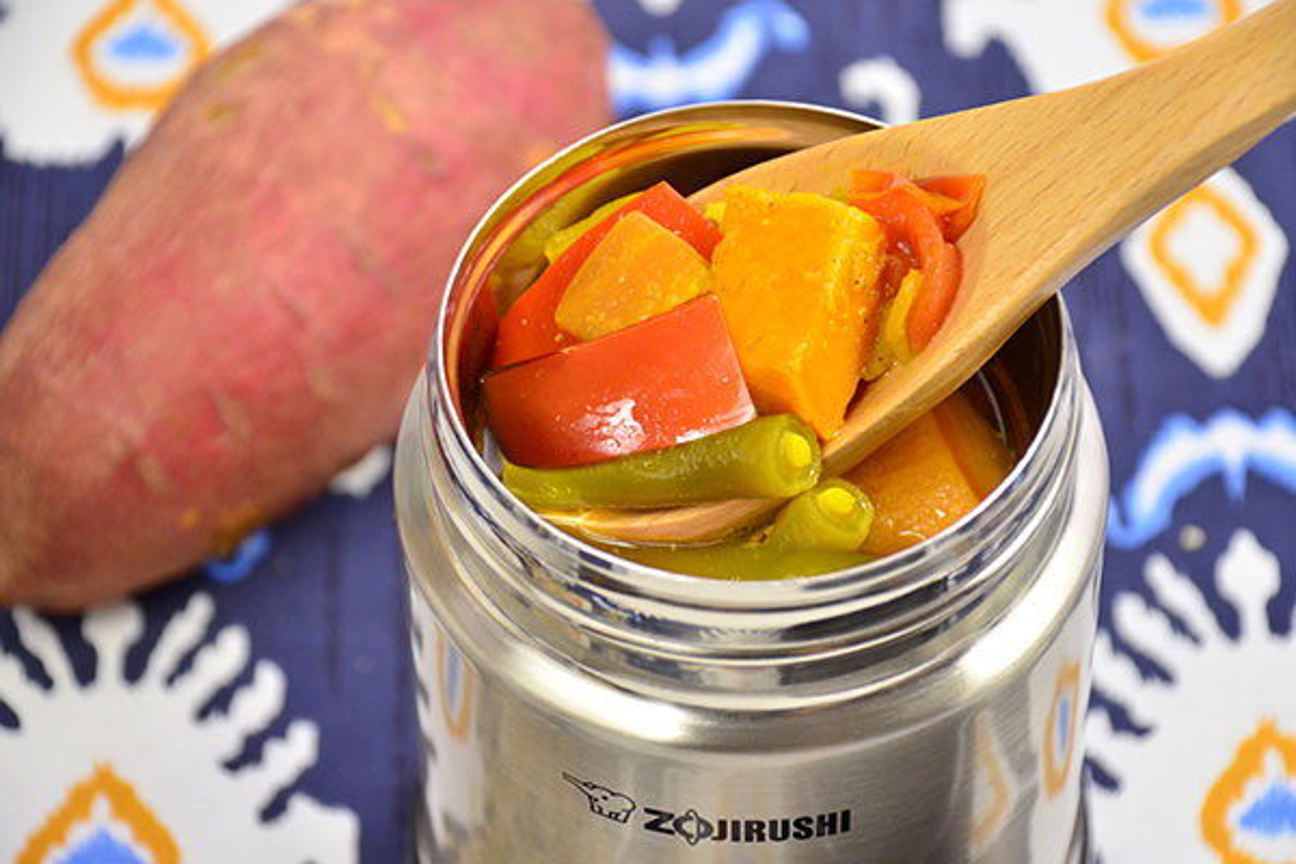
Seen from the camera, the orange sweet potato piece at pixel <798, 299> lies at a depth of 32.9 centimeters.
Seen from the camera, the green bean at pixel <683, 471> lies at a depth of 32.7 centimeters.
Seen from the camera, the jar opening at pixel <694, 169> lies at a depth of 36.7 centimeters.
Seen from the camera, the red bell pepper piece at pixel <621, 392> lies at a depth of 33.2 centimeters.
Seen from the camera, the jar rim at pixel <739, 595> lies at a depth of 30.5 centimeters.
